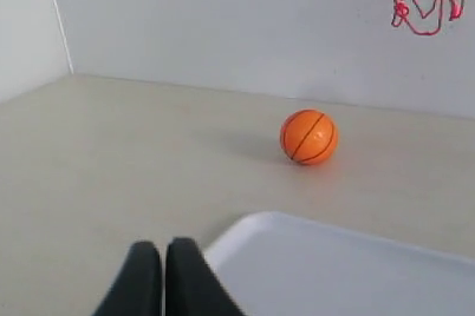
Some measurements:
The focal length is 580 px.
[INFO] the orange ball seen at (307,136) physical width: 5.8 cm
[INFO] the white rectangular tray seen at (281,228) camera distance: 53.2 cm
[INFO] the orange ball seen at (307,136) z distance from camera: 59.4 cm
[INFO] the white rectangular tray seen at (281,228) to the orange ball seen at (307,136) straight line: 11.1 cm
